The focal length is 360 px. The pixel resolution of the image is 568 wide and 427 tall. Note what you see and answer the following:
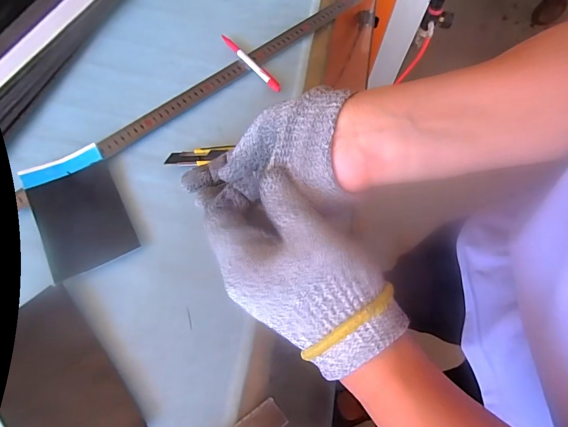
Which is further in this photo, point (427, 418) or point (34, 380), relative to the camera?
point (34, 380)

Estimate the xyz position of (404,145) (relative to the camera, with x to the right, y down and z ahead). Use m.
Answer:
(0.070, -0.039, 0.209)

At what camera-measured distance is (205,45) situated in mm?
574

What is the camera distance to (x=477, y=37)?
1.860 meters

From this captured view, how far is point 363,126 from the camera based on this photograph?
207 mm

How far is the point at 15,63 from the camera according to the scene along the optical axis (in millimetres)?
529

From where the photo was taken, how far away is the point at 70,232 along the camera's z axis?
425mm

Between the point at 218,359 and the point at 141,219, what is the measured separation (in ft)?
0.622

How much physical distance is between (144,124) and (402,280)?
49.7 centimetres

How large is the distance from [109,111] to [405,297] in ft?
1.854

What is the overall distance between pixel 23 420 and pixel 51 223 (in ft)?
0.669

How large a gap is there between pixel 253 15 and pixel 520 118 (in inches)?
19.88

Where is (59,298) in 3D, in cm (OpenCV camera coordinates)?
(-24.8, 9.3, 39.8)

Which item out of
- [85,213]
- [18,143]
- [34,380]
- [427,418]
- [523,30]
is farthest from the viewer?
[523,30]

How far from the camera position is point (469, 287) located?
351 millimetres

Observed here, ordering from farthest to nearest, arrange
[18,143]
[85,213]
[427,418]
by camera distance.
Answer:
1. [18,143]
2. [85,213]
3. [427,418]

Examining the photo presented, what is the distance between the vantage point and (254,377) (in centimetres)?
37.2

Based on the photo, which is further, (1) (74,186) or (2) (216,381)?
(1) (74,186)

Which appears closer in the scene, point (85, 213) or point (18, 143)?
point (85, 213)

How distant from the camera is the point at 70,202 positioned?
1.439ft

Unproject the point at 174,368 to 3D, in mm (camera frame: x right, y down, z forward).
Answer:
(-114, 161, 375)

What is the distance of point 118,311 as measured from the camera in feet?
1.309

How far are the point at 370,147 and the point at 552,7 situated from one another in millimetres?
2194
